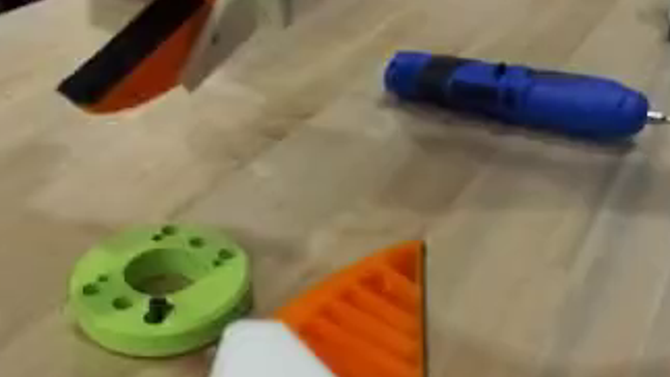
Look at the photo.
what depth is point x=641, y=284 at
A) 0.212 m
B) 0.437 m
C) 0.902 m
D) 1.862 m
B)
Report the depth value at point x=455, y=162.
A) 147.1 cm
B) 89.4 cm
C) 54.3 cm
C)
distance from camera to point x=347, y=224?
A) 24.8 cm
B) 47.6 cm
B)
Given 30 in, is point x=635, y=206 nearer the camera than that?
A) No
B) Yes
B)
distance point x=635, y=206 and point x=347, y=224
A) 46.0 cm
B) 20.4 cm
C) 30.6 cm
B)
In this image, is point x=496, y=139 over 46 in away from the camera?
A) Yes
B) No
B)
